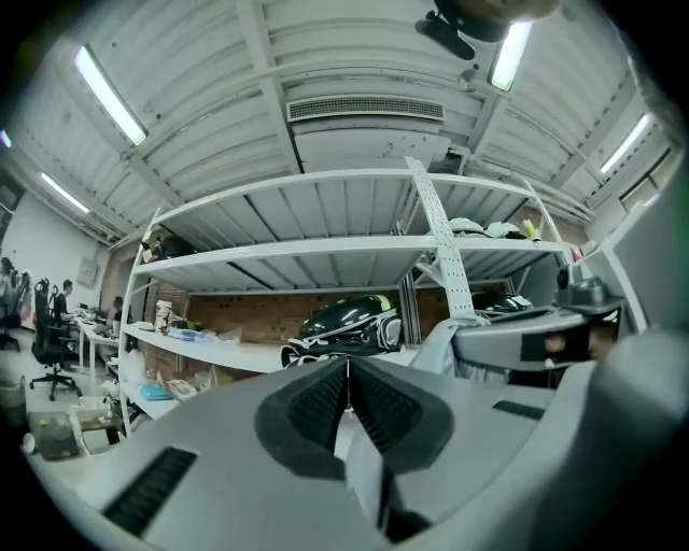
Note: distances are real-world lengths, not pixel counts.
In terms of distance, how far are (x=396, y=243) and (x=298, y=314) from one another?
2.945 feet

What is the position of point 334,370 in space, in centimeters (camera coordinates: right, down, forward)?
(-0.7, 5.8, 9.2)

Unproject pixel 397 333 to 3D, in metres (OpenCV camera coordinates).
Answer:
(0.213, 0.227, 0.623)

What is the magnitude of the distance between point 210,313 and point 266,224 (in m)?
0.965

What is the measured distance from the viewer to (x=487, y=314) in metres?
0.627

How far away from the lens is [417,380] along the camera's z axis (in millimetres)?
70

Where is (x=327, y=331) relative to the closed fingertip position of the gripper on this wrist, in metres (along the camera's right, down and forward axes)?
(-0.064, 0.122, 0.393)

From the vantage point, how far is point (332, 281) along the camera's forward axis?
106.6 cm

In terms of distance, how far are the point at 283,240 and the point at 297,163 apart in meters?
0.833

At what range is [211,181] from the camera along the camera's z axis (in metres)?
1.593

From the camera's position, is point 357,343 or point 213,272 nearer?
point 357,343

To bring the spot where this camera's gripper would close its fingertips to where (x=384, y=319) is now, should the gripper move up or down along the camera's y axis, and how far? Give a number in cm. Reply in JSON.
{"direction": "down", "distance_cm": 9.9}

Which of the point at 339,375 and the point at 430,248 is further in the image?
the point at 430,248

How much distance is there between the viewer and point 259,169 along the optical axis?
62.42 inches

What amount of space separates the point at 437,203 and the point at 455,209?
470 mm

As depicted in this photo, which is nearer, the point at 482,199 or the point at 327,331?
the point at 327,331

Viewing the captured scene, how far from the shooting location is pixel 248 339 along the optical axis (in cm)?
112.4

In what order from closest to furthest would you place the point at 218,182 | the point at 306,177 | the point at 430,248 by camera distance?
the point at 430,248
the point at 306,177
the point at 218,182

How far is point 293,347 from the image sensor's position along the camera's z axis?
1.635 feet

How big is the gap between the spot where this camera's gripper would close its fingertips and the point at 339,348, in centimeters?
39.4

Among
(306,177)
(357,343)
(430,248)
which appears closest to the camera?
(357,343)

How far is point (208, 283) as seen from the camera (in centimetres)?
99.6

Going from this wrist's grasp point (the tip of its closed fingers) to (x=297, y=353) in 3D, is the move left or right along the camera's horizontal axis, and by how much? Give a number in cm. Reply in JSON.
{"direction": "left", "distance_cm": 16.5}

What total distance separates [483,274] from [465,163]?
3.571 feet

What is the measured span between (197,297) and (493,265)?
243.7cm

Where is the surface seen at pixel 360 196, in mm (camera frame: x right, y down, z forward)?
(87, -476, 890)

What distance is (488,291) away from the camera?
43.08 inches
